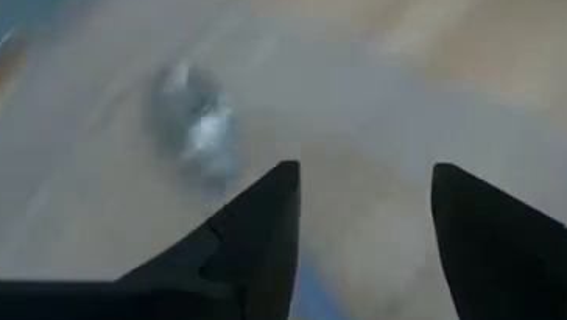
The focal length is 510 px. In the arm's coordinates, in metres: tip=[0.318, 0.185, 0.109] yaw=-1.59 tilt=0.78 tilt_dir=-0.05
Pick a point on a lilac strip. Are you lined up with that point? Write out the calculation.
Lilac strip: pixel (334, 309)
Where the gripper would land if lowered vertically: (347, 257)
Offset right in the image ≈ -0.006 m
Offset up in the image ≈ -0.019 m
Image right, in the arm's axes = (cos(yaw), sin(yaw)) = (cos(-1.59), sin(-1.59)) = (-0.019, -1.000)
Image up, in the arm's axes = (-sin(yaw), cos(yaw)) = (1.000, -0.019)
Move = offset right · image right + offset up · image up = -0.006 · (-0.019, -1.000) + (-0.019) · (1.000, -0.019) = (-0.019, 0.006) m
Target = tip + move = (0.318, 0.185) + (-0.019, 0.006) = (0.299, 0.191) m
Distance to move = √((-0.019)² + 0.006²) = 0.01992 m
Lined up (within 0.02 m)? 0.01992 < 0.02, so yes
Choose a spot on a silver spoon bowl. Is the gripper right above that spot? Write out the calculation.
Silver spoon bowl: pixel (193, 122)
Where the gripper would land if lowered vertically: (347, 257)
Offset right in the image ≈ -0.066 m
Offset up in the image ≈ 0.055 m
Image right, in the arm's axes = (cos(yaw), sin(yaw)) = (cos(-1.59), sin(-1.59)) = (-0.019, -1.000)
Image up, in the arm's axes = (-sin(yaw), cos(yaw)) = (1.000, -0.019)
Move = offset right · image right + offset up · image up = -0.066 · (-0.019, -1.000) + 0.055 · (1.000, -0.019) = (0.056, 0.065) m
Target = tip + move = (0.318, 0.185) + (0.056, 0.065) = (0.374, 0.250) m
Distance to move = √(0.056² + 0.065²) = 0.086 m
Lined up (within 0.02 m)? 0.086 ≥ 0.02, so no
